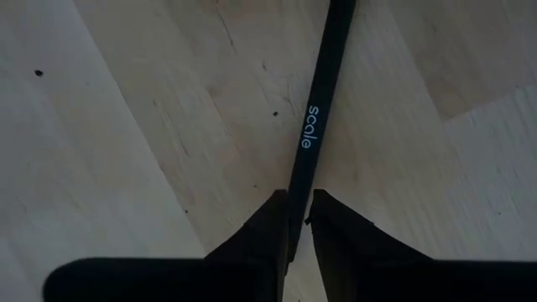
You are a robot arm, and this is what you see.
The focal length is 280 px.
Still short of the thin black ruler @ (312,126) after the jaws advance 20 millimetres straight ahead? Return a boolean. false
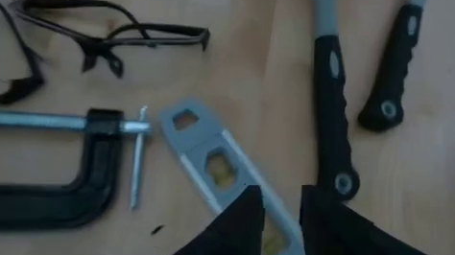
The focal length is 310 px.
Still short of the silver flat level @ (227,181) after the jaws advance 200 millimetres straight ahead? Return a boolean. false
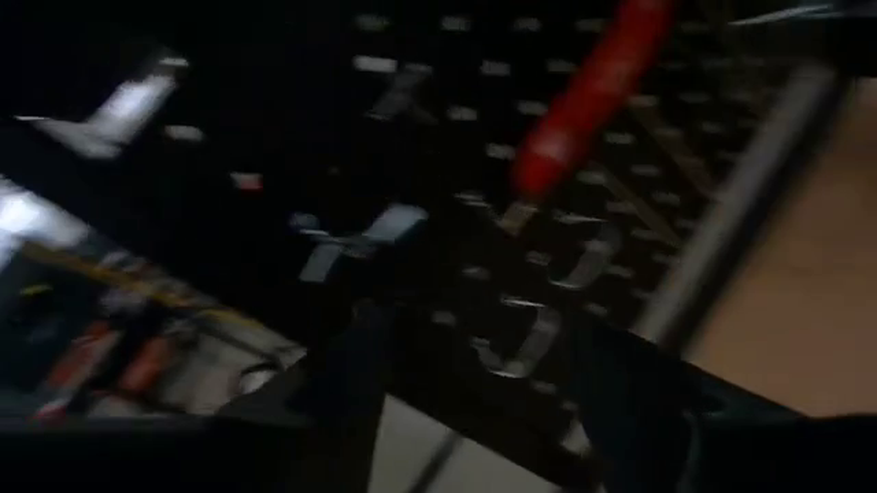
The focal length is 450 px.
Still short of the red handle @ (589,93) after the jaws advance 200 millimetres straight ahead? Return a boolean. false
